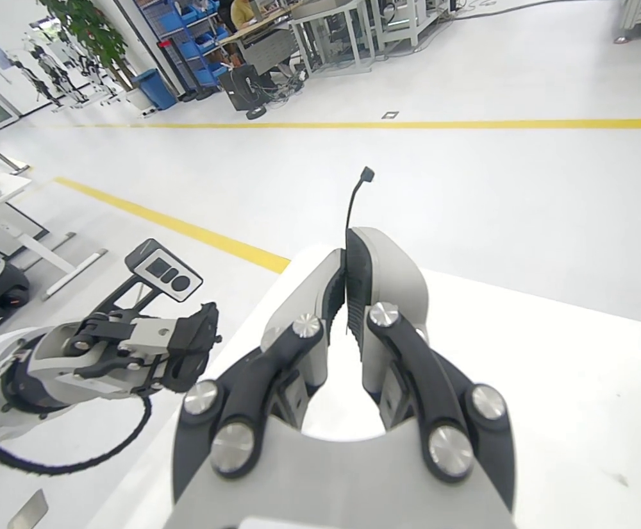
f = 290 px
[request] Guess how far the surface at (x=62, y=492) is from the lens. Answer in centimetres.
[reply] 128.4 cm or so.
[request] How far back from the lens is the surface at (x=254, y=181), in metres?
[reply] 2.387 m.
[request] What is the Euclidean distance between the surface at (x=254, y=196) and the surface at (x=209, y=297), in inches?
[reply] Somewhere around 35.5 in.
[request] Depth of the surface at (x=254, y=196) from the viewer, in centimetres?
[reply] Roughly 222.4 cm from the viewpoint.
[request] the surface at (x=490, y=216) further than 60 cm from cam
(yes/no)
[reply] yes
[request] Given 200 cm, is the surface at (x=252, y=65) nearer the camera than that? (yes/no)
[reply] no
